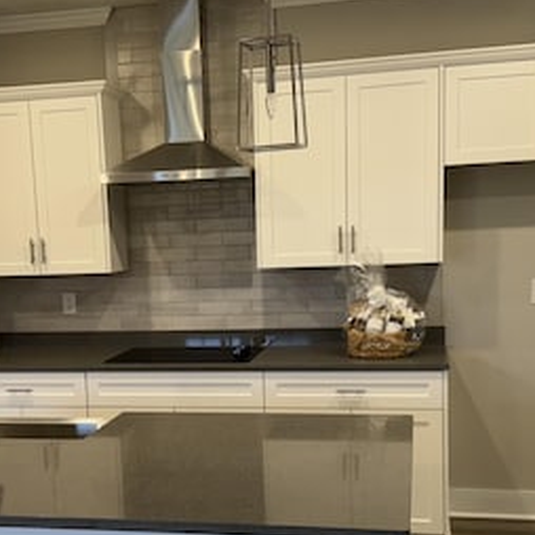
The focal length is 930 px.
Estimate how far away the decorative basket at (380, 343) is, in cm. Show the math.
Edges: (345, 342), (421, 346)
Real size: about 33.4 cm
Size in pixels = sqrt((421 - 345)^2 + (346 - 342)^2) = 76 px
Distance = focal length * real size / size in pixels = 930 * 33.4 / 76 = 408.7 cm
